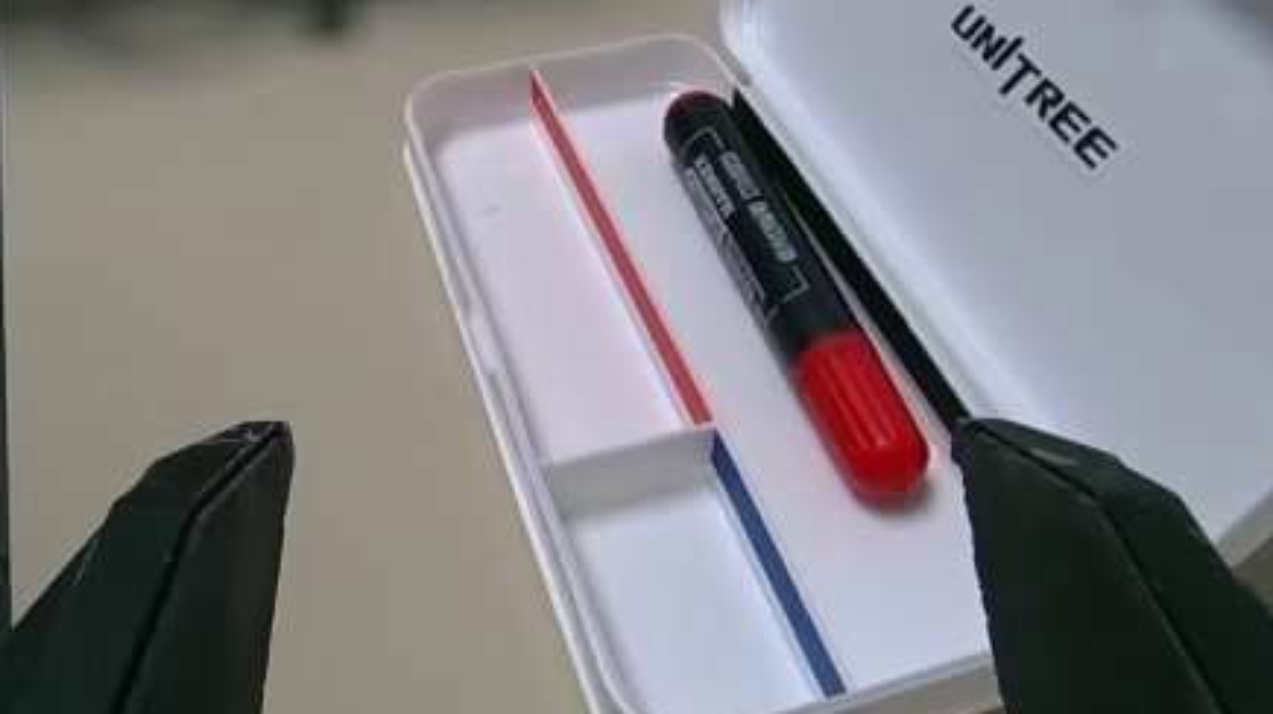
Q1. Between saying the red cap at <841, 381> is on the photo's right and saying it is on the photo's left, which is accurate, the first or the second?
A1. the first

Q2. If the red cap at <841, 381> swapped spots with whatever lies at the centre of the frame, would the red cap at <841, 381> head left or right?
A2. left

